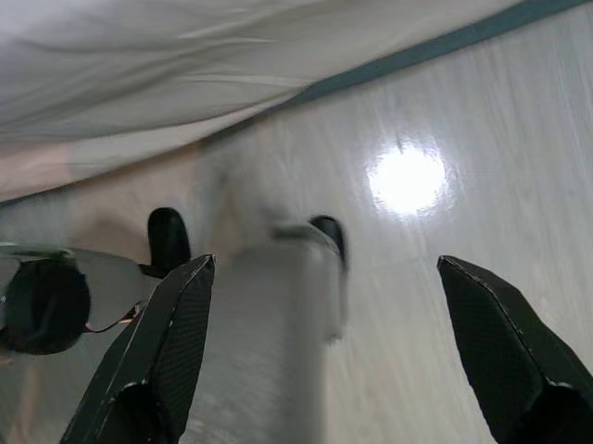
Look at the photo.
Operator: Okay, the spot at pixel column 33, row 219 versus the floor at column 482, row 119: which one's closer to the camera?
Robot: floor at column 482, row 119
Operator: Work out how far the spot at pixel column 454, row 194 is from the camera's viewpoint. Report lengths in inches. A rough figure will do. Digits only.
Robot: 23
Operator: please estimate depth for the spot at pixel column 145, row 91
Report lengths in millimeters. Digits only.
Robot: 288
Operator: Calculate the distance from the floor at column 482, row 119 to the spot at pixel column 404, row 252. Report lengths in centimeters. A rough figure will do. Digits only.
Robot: 23
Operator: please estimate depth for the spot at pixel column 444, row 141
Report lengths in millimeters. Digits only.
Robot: 579
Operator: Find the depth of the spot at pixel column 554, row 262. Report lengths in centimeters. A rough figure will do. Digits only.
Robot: 56
